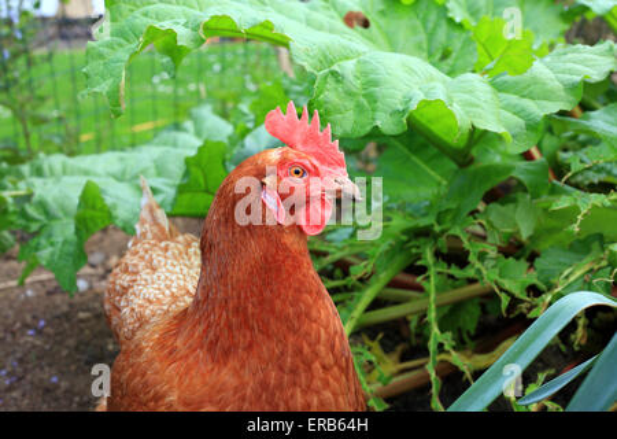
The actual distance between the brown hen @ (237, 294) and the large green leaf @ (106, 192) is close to 24.2 cm.
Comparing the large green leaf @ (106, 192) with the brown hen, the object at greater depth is the large green leaf.
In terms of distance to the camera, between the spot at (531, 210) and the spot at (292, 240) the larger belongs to the spot at (531, 210).
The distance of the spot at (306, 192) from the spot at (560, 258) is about 24.4 cm.
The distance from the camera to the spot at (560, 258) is 70.3 cm.
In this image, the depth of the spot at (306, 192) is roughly 58.4 cm.
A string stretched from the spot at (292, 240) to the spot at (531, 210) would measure 23.8 cm.
